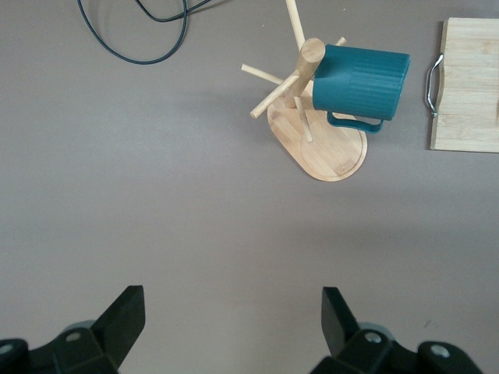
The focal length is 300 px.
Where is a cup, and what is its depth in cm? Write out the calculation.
Pixel: (357, 82)
Edge pixels: (314, 79), (400, 95)
Size in the image = √((400 − 314)² + (95 − 79)²) = 87 px
Real size ≈ 9.8 cm
Depth = focal length × real size ÷ size in the image = 300 × 9.8 ÷ 87 = 33.8 cm
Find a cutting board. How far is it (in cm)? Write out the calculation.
Pixel: (466, 121)
Edge pixels: (464, 150), (469, 18)
Size in the image = √((469 − 464)² + (150 − 18)²) = 132 px
Real size ≈ 23.8 cm
Depth = focal length × real size ÷ size in the image = 300 × 23.8 ÷ 132 = 54.1 cm
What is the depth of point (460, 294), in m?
0.615
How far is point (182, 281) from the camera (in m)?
0.635
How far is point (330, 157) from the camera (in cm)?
58.8
